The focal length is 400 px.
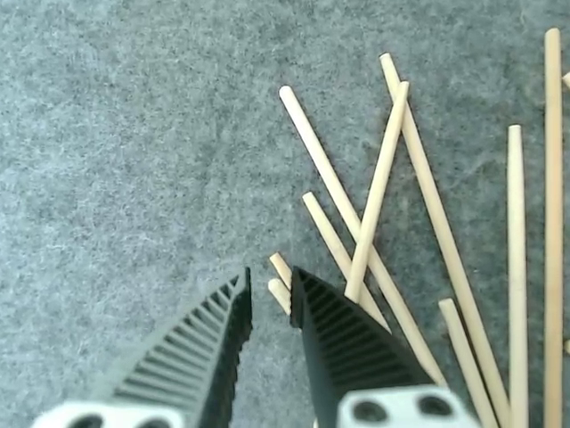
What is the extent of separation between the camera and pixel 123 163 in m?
0.174

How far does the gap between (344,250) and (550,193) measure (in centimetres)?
8.8

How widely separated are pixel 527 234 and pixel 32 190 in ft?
0.692

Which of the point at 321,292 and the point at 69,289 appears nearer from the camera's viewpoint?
the point at 321,292

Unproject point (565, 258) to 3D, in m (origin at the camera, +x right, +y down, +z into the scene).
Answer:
(0.117, 0.018, 0.167)

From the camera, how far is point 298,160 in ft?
0.567

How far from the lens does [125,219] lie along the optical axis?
172 mm

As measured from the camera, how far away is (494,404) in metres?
0.158

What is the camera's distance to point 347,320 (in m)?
0.105

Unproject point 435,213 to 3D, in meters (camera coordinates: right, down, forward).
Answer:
(0.062, -0.001, 0.166)

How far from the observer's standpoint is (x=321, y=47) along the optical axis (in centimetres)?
17.7

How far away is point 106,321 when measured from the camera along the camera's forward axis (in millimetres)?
167

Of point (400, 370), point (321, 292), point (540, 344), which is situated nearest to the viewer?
point (400, 370)

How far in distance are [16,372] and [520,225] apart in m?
0.216

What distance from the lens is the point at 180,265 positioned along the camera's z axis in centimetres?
16.9

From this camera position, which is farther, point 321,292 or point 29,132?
point 29,132

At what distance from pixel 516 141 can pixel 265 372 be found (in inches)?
5.52

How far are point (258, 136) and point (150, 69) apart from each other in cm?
5.7

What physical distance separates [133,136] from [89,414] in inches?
5.04

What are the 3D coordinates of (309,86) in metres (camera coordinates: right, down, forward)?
(0.011, -0.056, 0.176)

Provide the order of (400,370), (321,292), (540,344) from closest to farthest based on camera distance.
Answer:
1. (400,370)
2. (321,292)
3. (540,344)

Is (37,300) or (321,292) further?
(37,300)

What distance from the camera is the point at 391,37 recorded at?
17.7 cm
